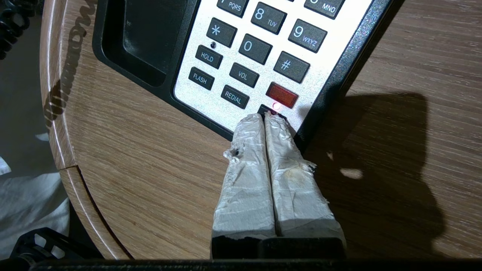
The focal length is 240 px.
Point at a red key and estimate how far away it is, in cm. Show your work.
Location: (281, 94)
Endpoints: (268, 88), (295, 102)
Apparent size = √((295 - 268)² + (102 - 88)²) = 30 px
Actual size ≈ 1.5 cm
Distance from the camera = focal length × actual size / apparent size = 240 × 1.5 / 30 = 12.0 cm
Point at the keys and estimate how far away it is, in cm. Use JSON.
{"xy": [247, 46], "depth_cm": 11.9}
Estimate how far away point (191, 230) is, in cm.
18.4
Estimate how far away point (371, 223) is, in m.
0.14
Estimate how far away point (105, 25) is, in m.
0.14
